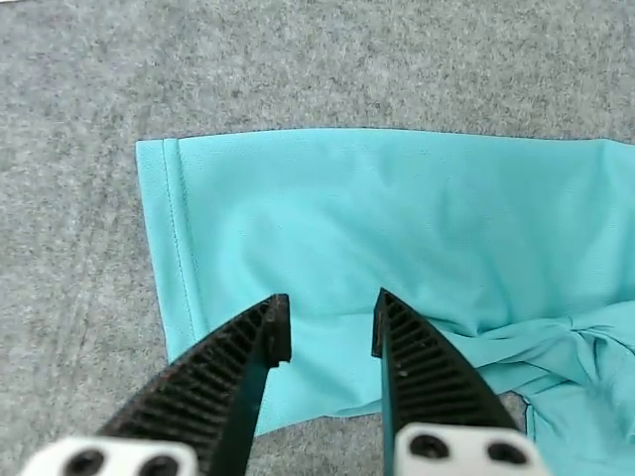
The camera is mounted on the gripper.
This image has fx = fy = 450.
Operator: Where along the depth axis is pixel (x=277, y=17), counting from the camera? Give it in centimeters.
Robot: 26.5 cm
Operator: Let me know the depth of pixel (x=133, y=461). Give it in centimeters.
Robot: 7.2 cm
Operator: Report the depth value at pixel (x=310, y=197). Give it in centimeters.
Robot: 24.4 cm
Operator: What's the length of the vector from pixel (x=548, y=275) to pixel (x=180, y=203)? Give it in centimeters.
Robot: 20.4 cm
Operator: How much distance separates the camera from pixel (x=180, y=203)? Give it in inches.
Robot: 9.4 in
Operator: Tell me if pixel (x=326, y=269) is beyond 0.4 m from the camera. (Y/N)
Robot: N
